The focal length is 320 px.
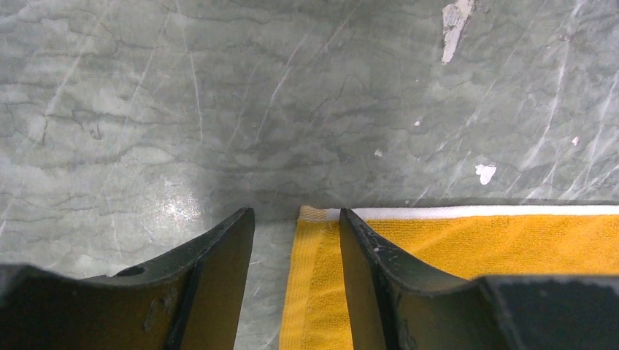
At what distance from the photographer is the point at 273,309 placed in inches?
6.95

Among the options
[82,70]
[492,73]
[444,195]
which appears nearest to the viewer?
[82,70]

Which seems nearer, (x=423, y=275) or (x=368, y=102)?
(x=423, y=275)

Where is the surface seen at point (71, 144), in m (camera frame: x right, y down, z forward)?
(-0.096, -0.013, 0.127)

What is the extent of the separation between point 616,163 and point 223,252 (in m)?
0.222

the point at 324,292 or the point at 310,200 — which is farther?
the point at 324,292

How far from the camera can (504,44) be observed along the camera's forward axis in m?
0.142

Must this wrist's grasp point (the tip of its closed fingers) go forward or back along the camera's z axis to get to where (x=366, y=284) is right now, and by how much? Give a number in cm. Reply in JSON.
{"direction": "back", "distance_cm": 6.4}

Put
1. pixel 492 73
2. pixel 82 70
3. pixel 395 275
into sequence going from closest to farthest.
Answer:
pixel 395 275 < pixel 82 70 < pixel 492 73

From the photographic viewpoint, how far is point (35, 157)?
0.127m

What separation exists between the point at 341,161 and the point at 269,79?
0.050 metres

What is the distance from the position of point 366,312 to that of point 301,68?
96mm

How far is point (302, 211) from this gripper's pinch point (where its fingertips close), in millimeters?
7

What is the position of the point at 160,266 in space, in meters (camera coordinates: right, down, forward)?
(-0.037, 0.023, 0.079)

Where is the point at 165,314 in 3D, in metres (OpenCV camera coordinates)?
(-0.028, 0.027, 0.061)

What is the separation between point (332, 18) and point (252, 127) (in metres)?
0.055

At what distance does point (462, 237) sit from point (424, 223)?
2.8 centimetres

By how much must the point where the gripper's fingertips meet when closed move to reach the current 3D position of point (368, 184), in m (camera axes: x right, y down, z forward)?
(0.036, -0.014, 0.008)

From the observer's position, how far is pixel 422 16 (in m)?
0.132

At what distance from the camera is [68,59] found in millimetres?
116

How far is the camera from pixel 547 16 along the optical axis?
0.141 meters

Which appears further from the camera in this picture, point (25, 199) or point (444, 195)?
point (444, 195)

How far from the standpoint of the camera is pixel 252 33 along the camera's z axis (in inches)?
4.85

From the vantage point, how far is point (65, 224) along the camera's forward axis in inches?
5.46

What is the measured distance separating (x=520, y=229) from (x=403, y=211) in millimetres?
78

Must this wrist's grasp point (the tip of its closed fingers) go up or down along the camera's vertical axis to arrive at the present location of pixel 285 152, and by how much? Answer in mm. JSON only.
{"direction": "up", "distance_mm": 28}

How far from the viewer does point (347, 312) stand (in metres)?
0.187
